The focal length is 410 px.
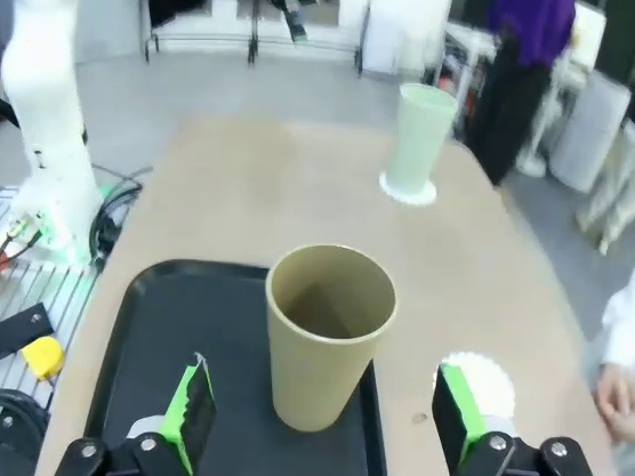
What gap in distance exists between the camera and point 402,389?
39.0 centimetres

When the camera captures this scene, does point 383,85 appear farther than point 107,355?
Yes

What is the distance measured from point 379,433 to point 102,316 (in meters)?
0.309

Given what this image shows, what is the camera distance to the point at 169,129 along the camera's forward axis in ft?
8.087

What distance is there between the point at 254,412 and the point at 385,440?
0.124 meters

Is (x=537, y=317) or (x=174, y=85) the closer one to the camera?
(x=537, y=317)

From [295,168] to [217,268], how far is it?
0.862ft

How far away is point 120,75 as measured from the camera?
124.79 inches

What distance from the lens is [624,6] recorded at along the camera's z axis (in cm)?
291.6

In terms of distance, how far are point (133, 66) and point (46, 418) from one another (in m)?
3.717

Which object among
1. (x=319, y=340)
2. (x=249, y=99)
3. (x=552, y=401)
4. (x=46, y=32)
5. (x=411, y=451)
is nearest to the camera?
(x=319, y=340)

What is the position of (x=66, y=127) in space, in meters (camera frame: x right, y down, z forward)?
(-0.392, -0.178, 0.554)

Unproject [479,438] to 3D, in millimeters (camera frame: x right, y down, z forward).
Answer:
(41, 50, 90)

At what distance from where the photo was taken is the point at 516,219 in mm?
2240

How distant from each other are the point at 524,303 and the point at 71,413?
54.9cm

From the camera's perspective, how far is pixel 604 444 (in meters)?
0.346

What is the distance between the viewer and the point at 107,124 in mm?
2475

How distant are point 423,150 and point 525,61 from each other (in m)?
1.528

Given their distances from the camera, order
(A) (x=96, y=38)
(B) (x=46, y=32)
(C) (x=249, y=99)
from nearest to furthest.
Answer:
(B) (x=46, y=32)
(C) (x=249, y=99)
(A) (x=96, y=38)

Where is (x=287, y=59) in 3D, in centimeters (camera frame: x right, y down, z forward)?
(-29.2, -172.4, 375.8)

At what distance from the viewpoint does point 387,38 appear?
3.546m

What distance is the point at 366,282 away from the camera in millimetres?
296

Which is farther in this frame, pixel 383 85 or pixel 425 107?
pixel 383 85
